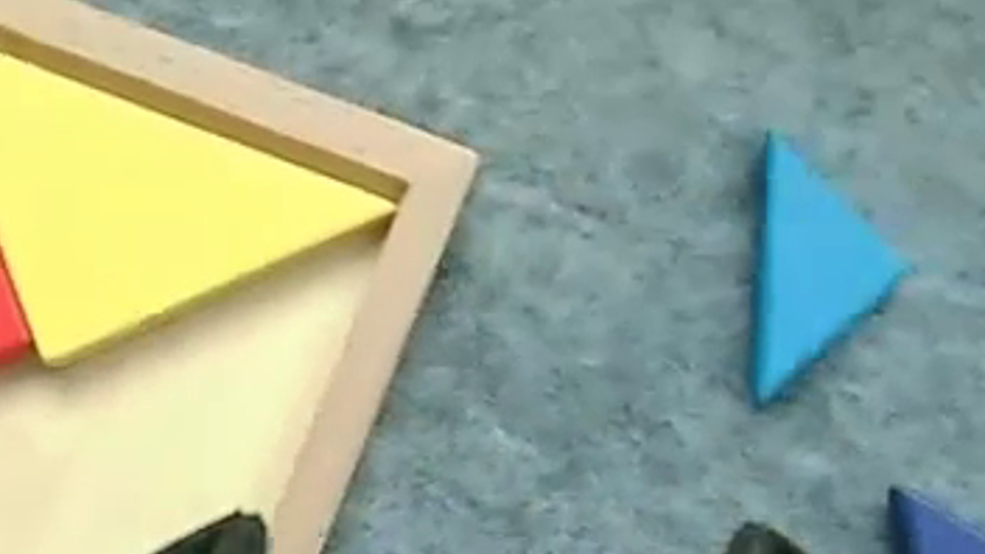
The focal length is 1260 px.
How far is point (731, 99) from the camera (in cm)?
22.8
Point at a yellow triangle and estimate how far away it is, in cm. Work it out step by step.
Pixel: (130, 214)
Opposite edges: (66, 359), (159, 116)
Size in pixels = √((159 - 66)² + (359 - 116)²) = 260 px
Real size ≈ 4.7 cm
Depth = focal length · real size / size in pixels = 1260 · 4.7 / 260 = 22.8 cm
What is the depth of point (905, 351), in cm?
22.1
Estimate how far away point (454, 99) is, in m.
0.23
